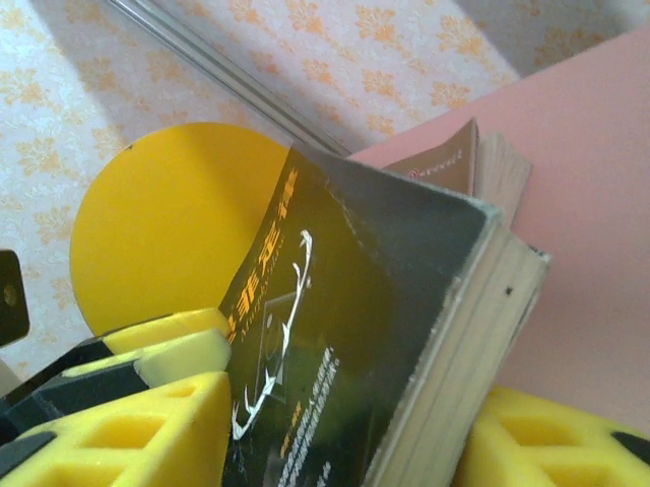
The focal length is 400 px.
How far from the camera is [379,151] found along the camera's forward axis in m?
0.257

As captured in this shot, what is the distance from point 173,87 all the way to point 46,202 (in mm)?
249

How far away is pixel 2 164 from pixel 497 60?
62.1 centimetres

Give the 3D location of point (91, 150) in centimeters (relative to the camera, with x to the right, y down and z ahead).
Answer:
(-34.3, -12.9, 56.9)

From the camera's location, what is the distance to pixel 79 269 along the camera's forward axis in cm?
24.8

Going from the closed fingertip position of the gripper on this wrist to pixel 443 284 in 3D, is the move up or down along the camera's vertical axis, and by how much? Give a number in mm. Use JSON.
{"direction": "up", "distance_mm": 28}

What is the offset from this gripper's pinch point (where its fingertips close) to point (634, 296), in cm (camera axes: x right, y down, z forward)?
(7.3, -2.2, 0.1)

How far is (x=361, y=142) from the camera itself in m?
0.680

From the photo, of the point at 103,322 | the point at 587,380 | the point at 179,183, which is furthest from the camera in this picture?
the point at 179,183

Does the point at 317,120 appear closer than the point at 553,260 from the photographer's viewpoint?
No

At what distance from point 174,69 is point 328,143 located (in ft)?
0.903

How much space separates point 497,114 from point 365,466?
0.162 metres

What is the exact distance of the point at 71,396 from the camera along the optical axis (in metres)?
0.140

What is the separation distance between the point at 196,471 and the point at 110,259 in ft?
0.728

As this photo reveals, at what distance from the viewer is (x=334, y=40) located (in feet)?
1.571

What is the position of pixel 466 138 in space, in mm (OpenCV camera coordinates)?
(47, -35, 136)

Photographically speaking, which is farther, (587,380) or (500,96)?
(500,96)

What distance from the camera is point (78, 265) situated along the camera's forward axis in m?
0.248

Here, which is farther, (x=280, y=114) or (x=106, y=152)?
(x=280, y=114)

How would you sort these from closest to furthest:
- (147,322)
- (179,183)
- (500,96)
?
(500,96) < (147,322) < (179,183)

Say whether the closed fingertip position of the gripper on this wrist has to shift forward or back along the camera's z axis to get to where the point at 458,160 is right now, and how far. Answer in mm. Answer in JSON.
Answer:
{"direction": "forward", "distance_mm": 43}

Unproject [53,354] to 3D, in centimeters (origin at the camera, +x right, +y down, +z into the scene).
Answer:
(-38.7, 16.1, 55.2)

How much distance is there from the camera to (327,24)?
0.461 meters

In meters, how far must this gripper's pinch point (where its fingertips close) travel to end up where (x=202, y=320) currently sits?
0.138

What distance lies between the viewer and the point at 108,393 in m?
0.143

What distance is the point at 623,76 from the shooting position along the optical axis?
0.423ft

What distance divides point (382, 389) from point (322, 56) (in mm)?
522
